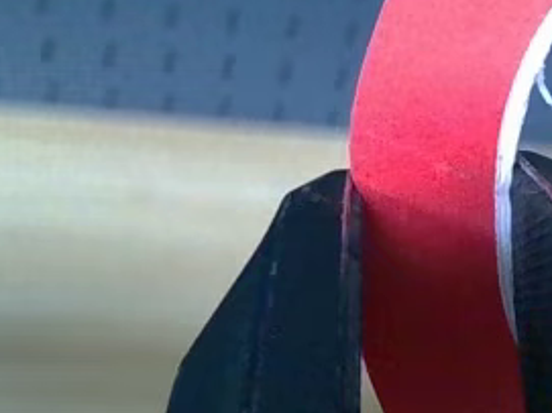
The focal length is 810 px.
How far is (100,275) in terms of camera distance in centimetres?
31.1

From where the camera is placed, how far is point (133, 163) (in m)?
0.338

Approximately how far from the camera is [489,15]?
0.296 feet

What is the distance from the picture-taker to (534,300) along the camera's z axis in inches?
3.10

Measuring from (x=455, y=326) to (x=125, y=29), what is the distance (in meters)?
0.286

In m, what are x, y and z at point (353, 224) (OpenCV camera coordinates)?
(0.008, 0.002, 0.083)

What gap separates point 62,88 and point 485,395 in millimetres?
316

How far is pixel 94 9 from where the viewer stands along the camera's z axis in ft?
1.115

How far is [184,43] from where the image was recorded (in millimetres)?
354

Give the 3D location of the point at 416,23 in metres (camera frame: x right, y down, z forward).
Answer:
(0.017, -0.022, 0.092)

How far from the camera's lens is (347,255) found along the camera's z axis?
7.6cm

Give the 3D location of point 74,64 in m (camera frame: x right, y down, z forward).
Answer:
(-0.090, -0.064, 0.362)

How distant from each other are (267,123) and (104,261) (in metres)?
0.113

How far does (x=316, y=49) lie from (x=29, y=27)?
0.407 feet

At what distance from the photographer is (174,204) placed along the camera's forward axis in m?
0.330

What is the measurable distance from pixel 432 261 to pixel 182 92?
0.967ft

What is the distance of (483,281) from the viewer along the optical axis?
89mm
